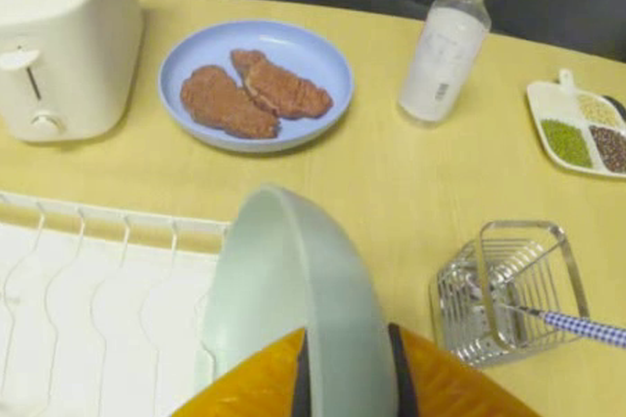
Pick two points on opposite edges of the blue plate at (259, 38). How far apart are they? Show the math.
Actual size ≈ 20.3 cm
Edges: (159, 87), (353, 87)
Apparent size = 353 - 159 = 194 px
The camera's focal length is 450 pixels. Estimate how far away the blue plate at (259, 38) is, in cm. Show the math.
Distance = focal length * actual size / apparent size = 450 * 20.3 / 194 = 47.1 cm
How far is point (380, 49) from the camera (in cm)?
56.3
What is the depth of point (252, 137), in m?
0.400
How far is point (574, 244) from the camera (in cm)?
41.5
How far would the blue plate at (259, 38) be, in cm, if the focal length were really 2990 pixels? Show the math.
Distance = focal length * actual size / apparent size = 2990 * 20.3 / 194 = 312.9 cm
